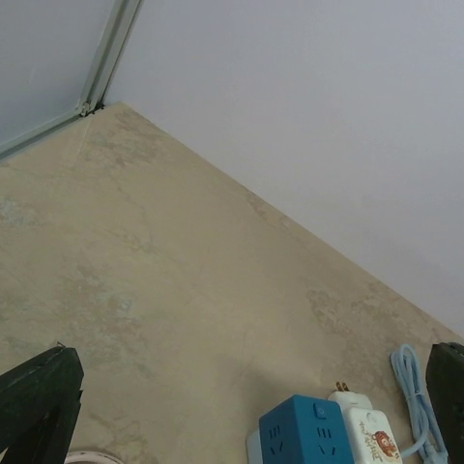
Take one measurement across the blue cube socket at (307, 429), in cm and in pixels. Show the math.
Real size: about 8.1 cm
Opposite edges: (259, 429), (345, 429)
Size in the image = 345 - 259 = 86 px
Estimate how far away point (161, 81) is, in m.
0.649
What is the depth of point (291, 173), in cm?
69.3
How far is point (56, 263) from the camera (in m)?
0.397
